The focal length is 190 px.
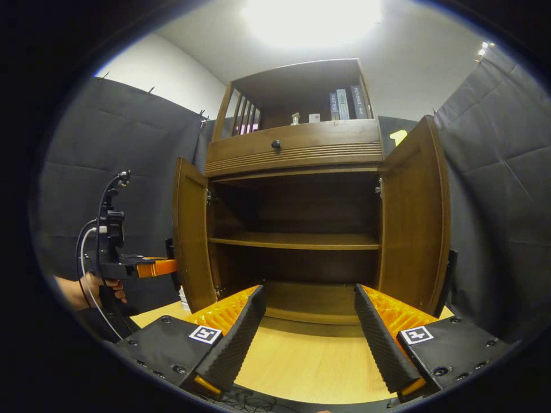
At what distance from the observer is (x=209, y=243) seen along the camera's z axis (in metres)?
0.608

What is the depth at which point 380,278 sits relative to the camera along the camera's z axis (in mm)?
363

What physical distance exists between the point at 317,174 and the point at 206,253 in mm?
456

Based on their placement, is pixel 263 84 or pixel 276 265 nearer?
pixel 263 84

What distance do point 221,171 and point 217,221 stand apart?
208 mm

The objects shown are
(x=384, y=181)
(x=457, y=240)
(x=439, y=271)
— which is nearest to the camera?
(x=439, y=271)

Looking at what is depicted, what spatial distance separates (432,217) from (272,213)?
0.830 m

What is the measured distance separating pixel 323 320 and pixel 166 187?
1507 millimetres

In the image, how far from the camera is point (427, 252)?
5.92 inches

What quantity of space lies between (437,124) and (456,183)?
507 millimetres

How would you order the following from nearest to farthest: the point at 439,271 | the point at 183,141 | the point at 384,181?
1. the point at 439,271
2. the point at 384,181
3. the point at 183,141

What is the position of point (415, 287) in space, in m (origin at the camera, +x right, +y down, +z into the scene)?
(0.176, 0.122, 0.166)

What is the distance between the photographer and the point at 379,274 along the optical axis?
368 millimetres

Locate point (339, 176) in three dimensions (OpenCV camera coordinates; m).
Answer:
(0.185, -0.100, 0.510)

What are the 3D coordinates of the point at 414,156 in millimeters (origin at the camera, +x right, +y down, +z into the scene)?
(176, -77, 182)

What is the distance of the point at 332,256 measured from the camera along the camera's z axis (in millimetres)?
872

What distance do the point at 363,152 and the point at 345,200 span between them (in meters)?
0.459

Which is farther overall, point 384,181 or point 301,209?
point 301,209

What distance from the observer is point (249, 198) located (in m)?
0.905

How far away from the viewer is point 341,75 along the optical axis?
0.550 meters

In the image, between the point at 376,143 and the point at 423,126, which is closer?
the point at 423,126

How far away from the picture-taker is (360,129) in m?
0.415

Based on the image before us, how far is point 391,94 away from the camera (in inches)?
44.60
